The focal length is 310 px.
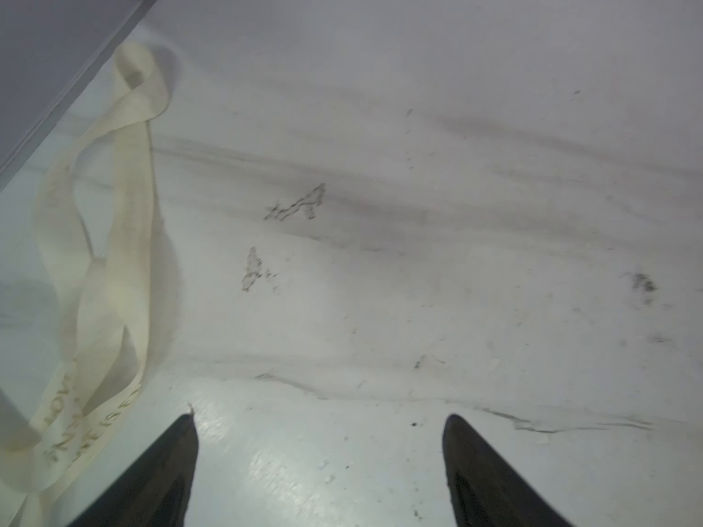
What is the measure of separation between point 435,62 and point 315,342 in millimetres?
213

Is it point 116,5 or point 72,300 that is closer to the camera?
point 72,300

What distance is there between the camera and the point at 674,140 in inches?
10.03

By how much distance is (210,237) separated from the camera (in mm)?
211

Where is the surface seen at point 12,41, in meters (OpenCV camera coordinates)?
(-0.232, -0.142, 0.189)

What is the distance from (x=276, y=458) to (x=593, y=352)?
0.227 m

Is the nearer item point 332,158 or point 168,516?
point 168,516

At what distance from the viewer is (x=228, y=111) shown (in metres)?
0.220

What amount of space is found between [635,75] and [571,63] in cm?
4.9

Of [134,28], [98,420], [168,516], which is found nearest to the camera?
[168,516]

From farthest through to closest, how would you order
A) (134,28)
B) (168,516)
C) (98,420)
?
(134,28)
(98,420)
(168,516)

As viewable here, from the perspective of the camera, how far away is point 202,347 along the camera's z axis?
0.672 feet

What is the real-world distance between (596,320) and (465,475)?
0.207 meters

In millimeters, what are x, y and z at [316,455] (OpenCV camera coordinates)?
(-24, 118, 208)

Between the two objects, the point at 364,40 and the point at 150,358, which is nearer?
the point at 150,358

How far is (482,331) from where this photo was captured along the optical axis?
227 mm

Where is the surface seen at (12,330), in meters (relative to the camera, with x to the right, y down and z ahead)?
(-0.229, 0.042, 0.190)

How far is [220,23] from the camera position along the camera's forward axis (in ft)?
0.737

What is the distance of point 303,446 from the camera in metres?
0.207

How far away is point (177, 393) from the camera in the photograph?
0.200 m

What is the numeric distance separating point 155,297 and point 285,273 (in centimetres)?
9.0

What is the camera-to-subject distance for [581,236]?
24.1cm

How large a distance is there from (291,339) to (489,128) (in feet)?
0.667
